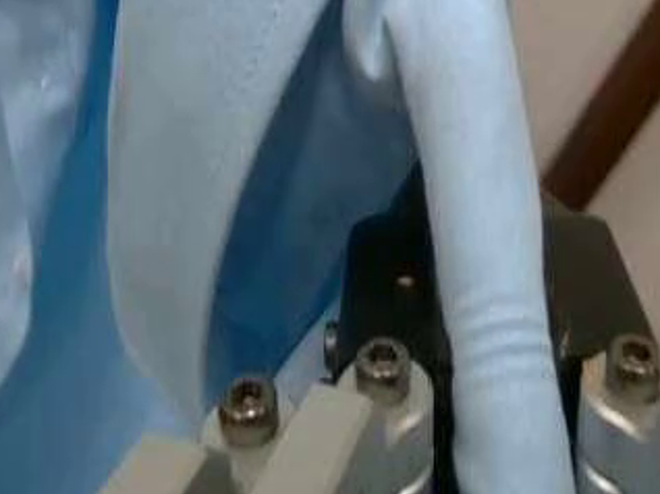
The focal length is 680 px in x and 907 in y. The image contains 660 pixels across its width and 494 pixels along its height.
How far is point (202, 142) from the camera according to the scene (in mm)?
124

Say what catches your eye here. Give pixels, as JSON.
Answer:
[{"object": "shirt", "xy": [470, 316]}]

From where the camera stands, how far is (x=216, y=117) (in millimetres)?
121

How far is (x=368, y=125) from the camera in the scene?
12.3 cm

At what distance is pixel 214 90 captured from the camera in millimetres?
120

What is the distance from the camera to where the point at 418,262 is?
0.369 ft
